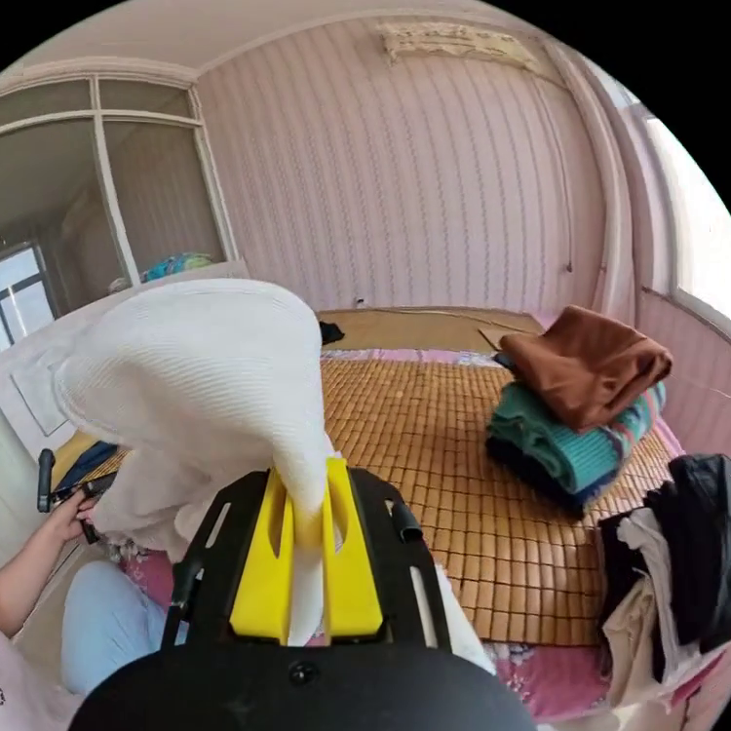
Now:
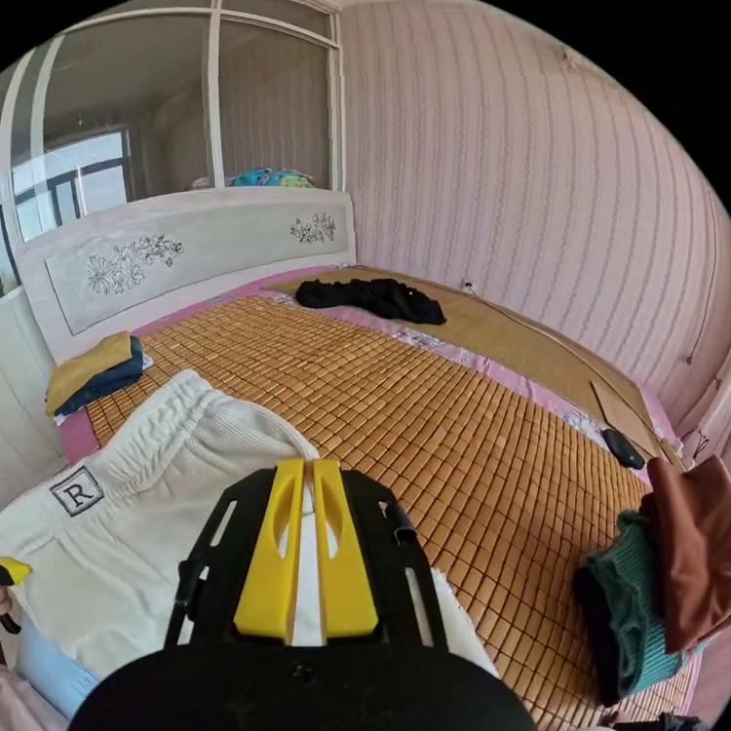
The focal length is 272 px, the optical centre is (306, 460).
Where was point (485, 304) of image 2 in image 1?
[378, 310]
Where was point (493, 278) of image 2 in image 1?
[379, 286]
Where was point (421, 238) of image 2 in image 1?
[311, 277]
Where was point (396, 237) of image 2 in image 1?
[291, 284]
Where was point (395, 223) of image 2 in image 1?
[286, 273]
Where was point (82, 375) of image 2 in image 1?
[69, 458]
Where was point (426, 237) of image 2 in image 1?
[314, 275]
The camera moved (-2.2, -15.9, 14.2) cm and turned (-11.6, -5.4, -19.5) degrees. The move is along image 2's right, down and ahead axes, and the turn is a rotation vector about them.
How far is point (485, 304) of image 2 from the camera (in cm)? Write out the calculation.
In image 1: (378, 310)
Lens distortion: too large to triangulate
Depth ≈ 110.3 cm
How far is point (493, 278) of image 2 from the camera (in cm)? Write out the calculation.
In image 1: (379, 286)
Lens distortion: too large to triangulate
Depth ≈ 107.3 cm
